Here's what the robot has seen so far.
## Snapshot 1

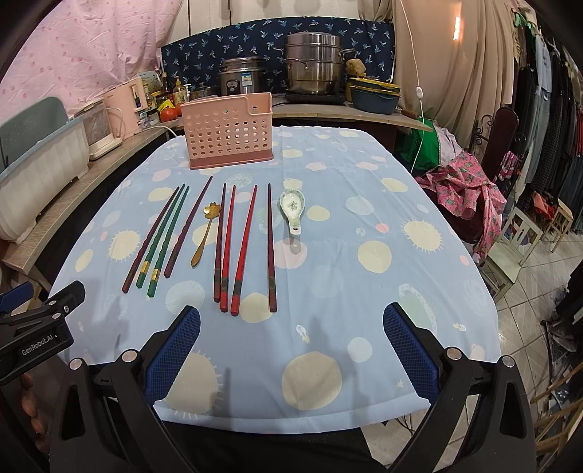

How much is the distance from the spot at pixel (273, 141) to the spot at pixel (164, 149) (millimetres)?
332 mm
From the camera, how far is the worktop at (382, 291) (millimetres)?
228 mm
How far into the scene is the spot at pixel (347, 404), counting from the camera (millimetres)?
148 mm
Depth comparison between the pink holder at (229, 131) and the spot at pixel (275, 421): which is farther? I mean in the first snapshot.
the pink holder at (229, 131)
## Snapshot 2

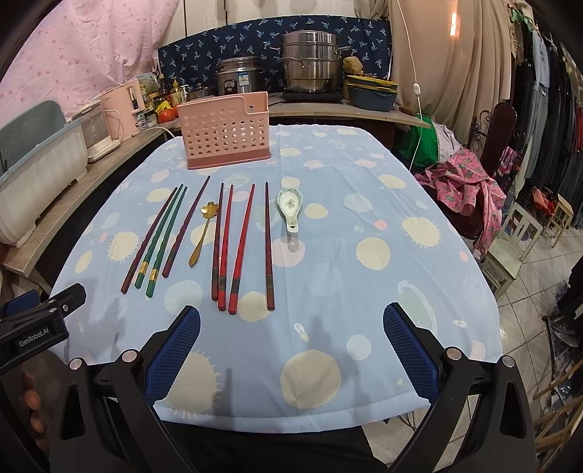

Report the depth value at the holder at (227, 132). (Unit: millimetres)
398 mm
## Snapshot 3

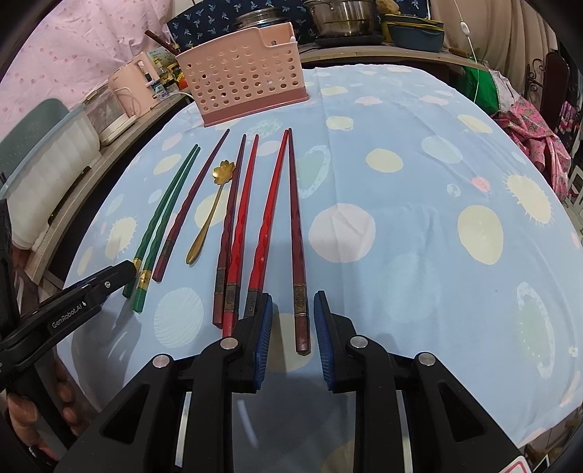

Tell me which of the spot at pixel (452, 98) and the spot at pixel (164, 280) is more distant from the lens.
the spot at pixel (452, 98)
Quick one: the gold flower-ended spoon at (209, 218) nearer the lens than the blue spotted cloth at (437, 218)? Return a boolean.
false
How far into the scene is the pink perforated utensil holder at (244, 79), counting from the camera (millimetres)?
273 mm
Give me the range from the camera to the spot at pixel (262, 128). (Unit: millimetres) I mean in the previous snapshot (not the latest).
416 mm
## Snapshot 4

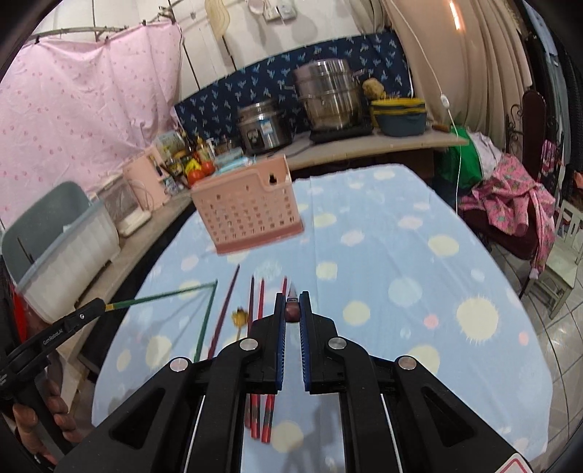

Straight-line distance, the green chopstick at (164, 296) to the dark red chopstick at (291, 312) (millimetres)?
376 mm
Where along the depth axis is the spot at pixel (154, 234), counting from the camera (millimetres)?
570 mm
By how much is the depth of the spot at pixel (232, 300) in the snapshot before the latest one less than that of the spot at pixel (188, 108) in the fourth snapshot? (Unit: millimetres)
1023 mm
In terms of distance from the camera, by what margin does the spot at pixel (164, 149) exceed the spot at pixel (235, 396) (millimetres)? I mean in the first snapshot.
395 mm
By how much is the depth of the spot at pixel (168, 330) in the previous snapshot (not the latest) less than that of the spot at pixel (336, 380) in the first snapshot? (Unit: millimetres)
29 mm
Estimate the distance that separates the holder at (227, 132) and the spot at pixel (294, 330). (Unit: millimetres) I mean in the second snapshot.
387 mm
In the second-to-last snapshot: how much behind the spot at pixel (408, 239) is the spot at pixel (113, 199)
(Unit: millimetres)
159 mm
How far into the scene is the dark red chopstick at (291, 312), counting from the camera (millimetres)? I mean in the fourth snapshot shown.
117 mm
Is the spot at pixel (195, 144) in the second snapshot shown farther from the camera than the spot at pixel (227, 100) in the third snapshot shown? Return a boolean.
true
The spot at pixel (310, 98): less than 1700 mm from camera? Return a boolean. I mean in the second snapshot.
true
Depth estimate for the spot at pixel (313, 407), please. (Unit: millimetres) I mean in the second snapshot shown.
146 mm
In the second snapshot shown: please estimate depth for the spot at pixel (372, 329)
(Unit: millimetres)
194 mm
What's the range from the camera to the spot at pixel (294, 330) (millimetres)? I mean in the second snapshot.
197 mm
